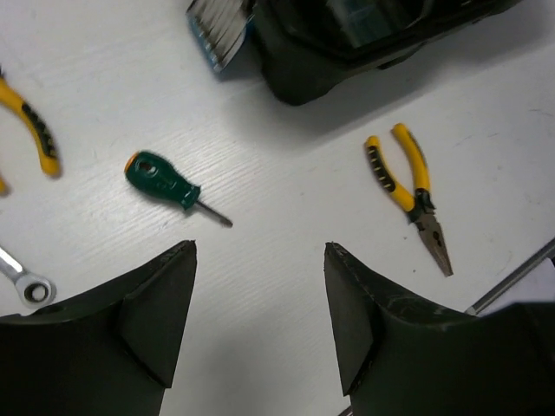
Operator: farther from camera: the spot at pixel <265, 40> than the spot at pixel <114, 205>?
Robot: No.
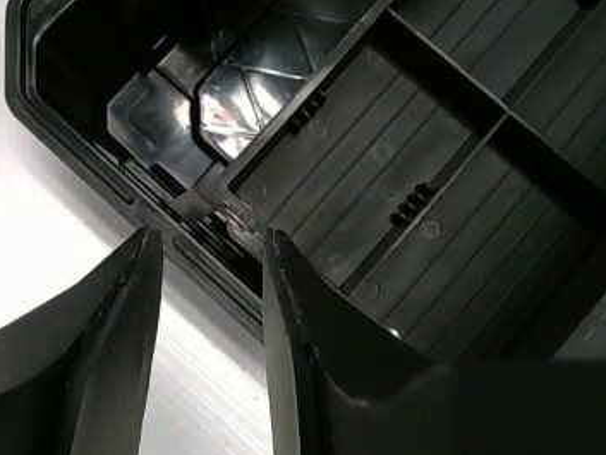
Operator: farther from camera: the spot at pixel <136, 148> than the spot at pixel <112, 335>?
Robot: Yes.
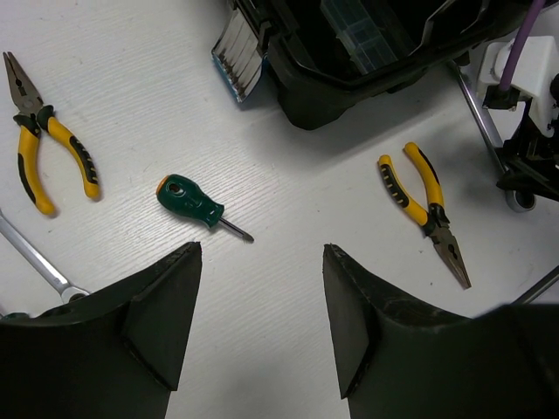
Operator: farther from camera: the spot at pixel <419, 188> than the spot at pixel <318, 72>?
Robot: Yes.
